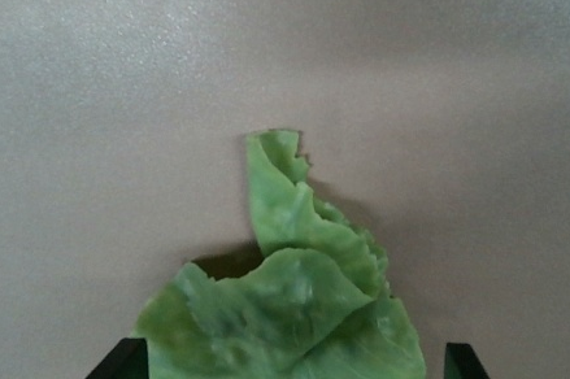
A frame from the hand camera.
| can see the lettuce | yes |
